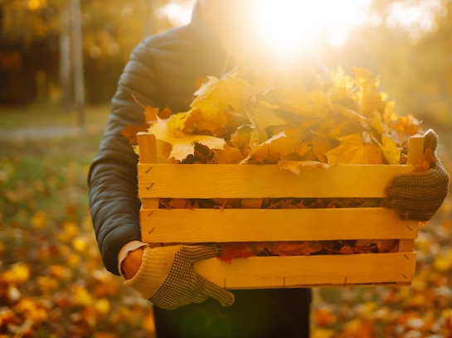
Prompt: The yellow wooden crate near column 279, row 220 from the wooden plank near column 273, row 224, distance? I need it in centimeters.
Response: 1.3

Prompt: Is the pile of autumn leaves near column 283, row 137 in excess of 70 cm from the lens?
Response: Yes

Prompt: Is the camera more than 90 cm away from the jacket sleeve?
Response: Yes

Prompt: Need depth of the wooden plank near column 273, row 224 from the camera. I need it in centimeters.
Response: 114.2

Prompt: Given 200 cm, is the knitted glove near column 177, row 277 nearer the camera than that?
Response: Yes

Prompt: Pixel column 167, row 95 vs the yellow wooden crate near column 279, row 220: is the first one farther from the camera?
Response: Yes

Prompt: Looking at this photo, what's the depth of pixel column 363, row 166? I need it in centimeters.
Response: 113.6

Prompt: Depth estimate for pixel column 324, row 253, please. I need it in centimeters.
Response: 119.3

